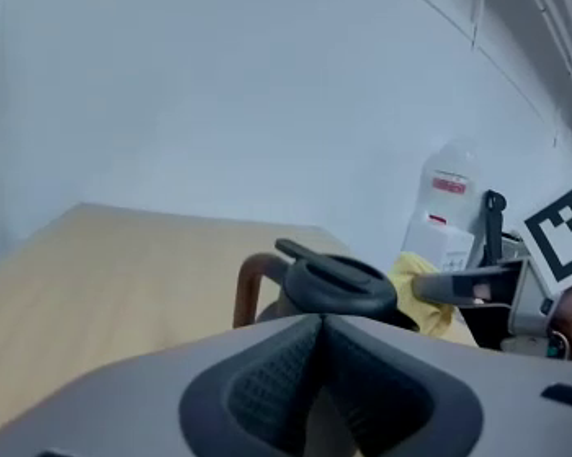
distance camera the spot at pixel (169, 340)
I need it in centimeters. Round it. Around 41 cm
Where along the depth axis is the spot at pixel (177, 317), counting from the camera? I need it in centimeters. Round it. Around 47 cm
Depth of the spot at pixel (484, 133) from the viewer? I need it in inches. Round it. Around 61 in
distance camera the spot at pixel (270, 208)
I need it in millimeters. Around 1166 mm
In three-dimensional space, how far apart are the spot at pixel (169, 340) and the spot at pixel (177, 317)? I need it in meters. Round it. Around 0.06 m
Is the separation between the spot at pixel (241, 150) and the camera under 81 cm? No
